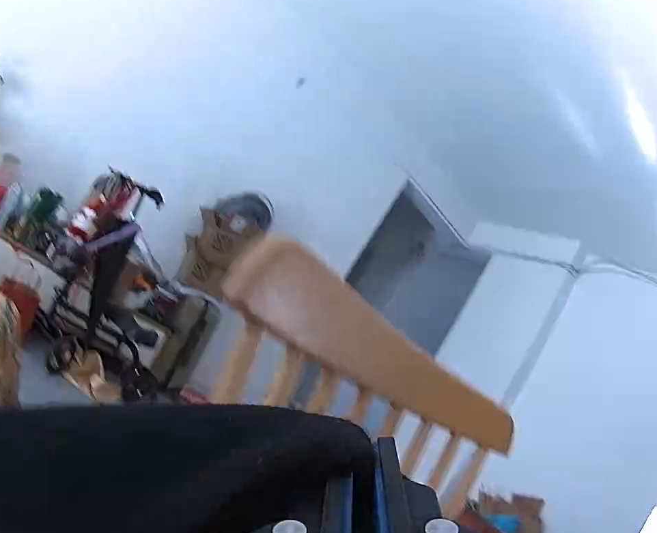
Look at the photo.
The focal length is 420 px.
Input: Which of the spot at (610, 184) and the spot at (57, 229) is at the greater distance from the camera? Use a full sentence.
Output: When the spot at (610, 184) and the spot at (57, 229) are compared by camera distance, the farther is the spot at (610, 184).
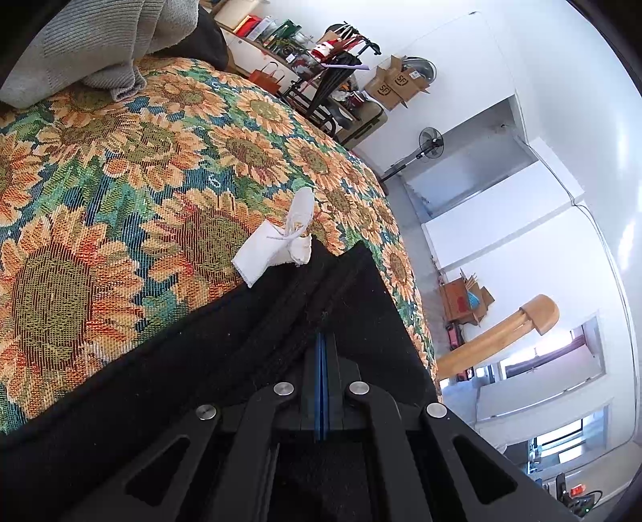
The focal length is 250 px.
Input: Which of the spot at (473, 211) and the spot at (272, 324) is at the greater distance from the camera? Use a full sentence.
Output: When the spot at (473, 211) and the spot at (272, 324) are compared by camera distance, the farther is the spot at (473, 211).
